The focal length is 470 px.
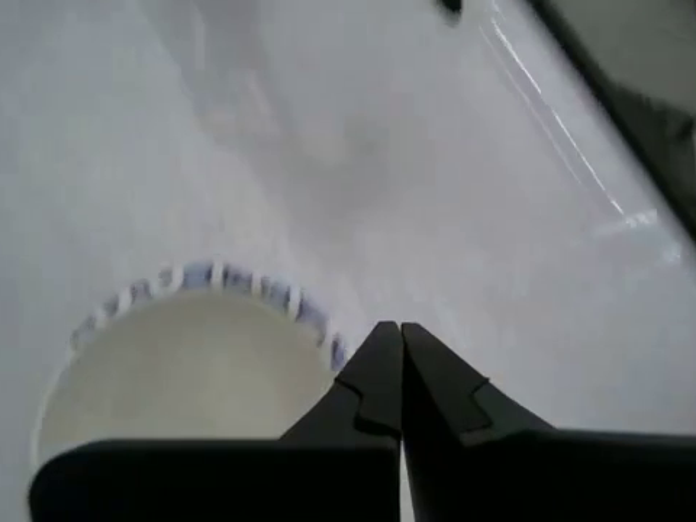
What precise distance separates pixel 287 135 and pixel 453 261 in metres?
0.178

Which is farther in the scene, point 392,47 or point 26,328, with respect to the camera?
point 392,47

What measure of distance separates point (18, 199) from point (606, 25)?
67.1 cm

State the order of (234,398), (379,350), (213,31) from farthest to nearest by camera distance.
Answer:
(213,31) → (234,398) → (379,350)

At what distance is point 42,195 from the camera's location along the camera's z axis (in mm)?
363

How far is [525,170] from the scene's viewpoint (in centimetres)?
46.0

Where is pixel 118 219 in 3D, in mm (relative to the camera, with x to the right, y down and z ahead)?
(-181, -32, 368)

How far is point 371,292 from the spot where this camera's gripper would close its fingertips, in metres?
0.259

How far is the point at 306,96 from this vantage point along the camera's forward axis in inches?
16.94

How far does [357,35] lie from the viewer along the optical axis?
1.571 feet

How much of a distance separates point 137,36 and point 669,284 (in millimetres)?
562

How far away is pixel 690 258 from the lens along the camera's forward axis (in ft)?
1.564

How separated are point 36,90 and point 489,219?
0.409 metres

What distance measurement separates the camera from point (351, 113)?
0.432 m

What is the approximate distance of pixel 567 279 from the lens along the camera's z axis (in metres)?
0.423

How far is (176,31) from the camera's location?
0.448m

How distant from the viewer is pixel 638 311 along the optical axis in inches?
16.96

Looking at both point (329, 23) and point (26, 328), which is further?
point (329, 23)

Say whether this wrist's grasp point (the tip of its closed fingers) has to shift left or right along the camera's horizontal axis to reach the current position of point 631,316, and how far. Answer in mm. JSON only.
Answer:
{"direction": "right", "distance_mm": 248}

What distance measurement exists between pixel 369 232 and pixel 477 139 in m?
0.162

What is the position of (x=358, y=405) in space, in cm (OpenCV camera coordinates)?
(0.2, 2.0, 6.6)

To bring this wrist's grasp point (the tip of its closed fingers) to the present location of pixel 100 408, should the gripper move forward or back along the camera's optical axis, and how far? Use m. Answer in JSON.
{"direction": "forward", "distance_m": 0.178}

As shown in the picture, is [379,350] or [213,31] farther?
[213,31]

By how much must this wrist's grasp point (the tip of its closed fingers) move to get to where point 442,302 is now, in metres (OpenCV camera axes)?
(0.067, 0.014, 0.271)

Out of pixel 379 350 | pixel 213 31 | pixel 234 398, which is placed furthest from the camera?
pixel 213 31

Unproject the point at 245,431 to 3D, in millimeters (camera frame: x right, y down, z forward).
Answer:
(-68, 113, 309)

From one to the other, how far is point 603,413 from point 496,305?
0.400 feet
